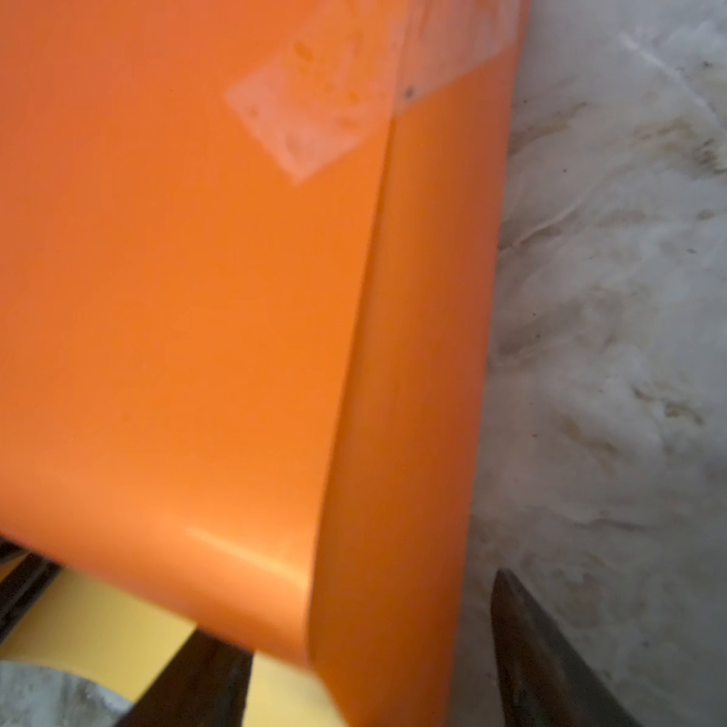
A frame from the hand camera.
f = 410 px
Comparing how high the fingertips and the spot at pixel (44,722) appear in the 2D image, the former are higher.
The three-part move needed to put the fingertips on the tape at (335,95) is 1 centimeter left, 9 centimeters up and 0 centimeters forward.
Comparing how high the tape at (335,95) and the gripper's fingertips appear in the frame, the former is higher.
